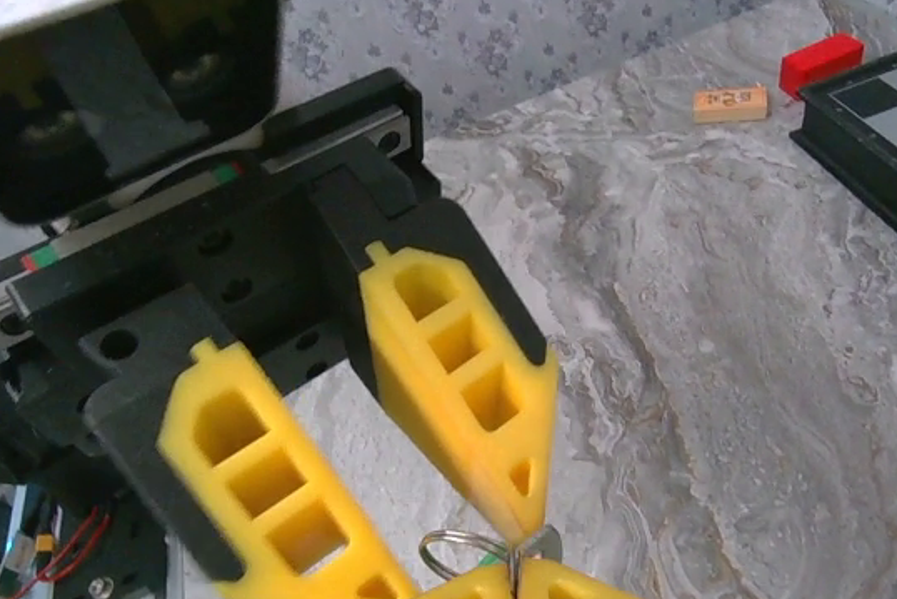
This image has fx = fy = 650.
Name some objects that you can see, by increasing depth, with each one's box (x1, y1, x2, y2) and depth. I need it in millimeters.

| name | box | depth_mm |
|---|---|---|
| red block | [779, 33, 864, 98] | 543 |
| wooden block | [694, 87, 769, 123] | 560 |

